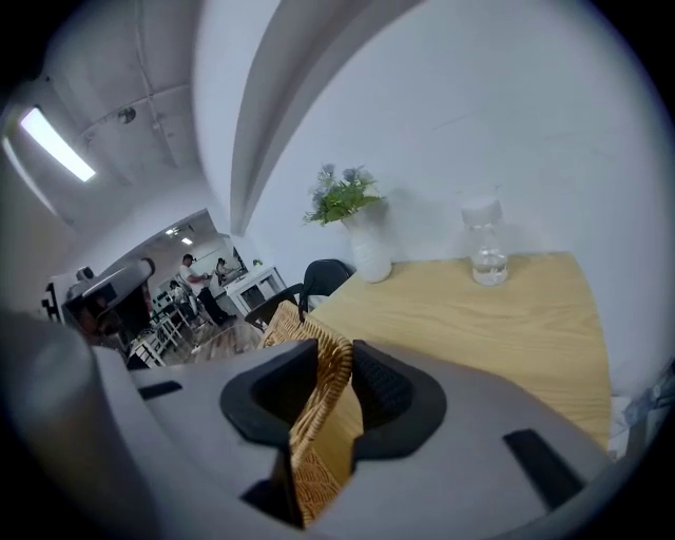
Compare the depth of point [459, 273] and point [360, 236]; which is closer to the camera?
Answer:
point [459, 273]
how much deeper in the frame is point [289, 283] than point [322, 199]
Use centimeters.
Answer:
128.1 cm
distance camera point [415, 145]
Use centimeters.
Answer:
28.0 cm
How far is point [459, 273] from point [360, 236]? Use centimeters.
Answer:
25.8 cm
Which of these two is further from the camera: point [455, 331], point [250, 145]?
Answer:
point [250, 145]
